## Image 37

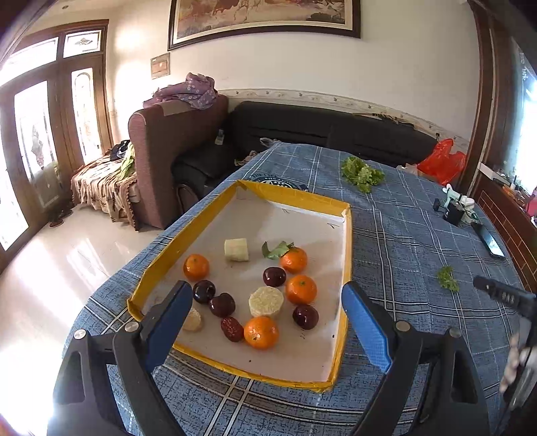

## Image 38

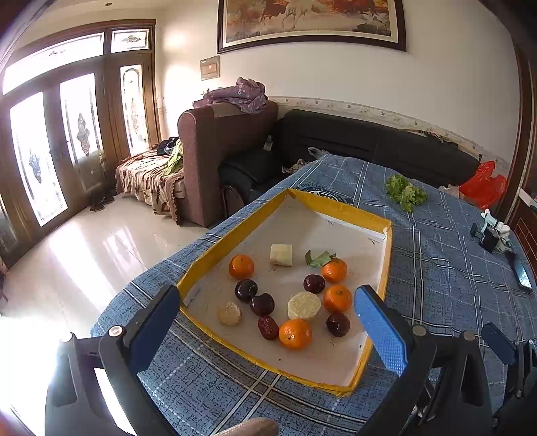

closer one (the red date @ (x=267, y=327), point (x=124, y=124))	the red date @ (x=267, y=327)
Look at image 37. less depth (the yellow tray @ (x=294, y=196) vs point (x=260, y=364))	point (x=260, y=364)
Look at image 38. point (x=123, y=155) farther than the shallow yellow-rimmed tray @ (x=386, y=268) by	206 centimeters
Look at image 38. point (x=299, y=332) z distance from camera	19 centimeters
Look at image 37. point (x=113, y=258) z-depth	124 centimeters
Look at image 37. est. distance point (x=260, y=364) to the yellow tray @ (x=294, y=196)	30 centimeters
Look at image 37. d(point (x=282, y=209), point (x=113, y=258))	149 centimeters
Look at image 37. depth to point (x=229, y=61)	147 centimeters
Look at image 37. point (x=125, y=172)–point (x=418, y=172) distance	221 centimeters
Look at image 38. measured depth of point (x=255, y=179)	134 centimeters
